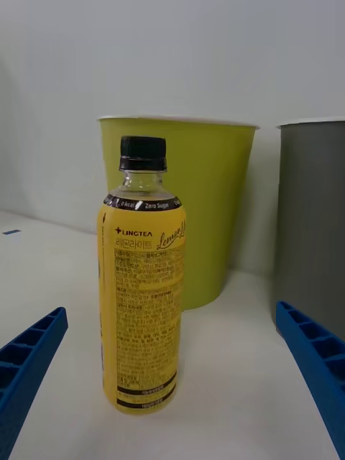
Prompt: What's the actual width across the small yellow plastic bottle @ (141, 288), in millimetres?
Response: About 58 millimetres.

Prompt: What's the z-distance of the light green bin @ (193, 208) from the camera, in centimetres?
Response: Roughly 31 centimetres.

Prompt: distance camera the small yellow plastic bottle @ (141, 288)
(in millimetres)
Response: That's 181 millimetres.

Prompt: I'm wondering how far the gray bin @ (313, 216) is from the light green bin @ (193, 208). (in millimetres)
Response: Roughly 120 millimetres.

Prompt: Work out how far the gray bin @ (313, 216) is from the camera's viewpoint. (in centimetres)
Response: Somewhere near 25 centimetres.

